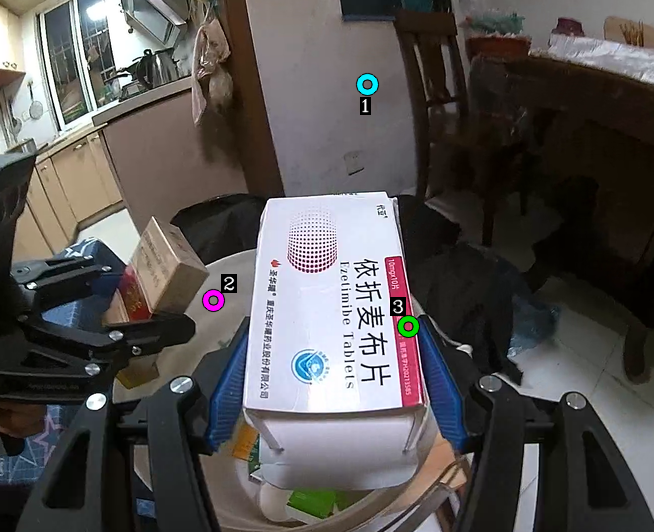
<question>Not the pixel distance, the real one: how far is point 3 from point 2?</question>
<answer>239 millimetres</answer>
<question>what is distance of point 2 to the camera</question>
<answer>297 millimetres</answer>
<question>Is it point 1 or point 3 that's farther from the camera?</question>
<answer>point 1</answer>
